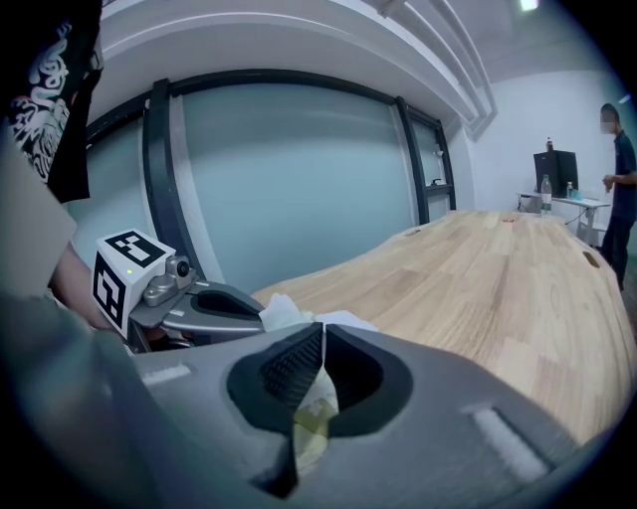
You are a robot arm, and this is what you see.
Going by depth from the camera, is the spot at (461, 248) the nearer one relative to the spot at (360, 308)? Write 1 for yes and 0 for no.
0
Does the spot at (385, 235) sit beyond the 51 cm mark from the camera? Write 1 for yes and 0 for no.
1
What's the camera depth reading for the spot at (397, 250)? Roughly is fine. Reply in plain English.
From the look of it, the spot at (397, 250) is 48 cm from the camera.
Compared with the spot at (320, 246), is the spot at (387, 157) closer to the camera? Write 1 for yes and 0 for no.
0
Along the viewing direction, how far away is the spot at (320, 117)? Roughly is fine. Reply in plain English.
The distance between the lens and the spot at (320, 117) is 75 cm.
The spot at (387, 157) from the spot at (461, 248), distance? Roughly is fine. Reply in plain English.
The segment joining the spot at (387, 157) and the spot at (461, 248) has a length of 99 cm.
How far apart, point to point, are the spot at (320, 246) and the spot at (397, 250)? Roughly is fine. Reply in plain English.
The spot at (320, 246) and the spot at (397, 250) are 48 cm apart.
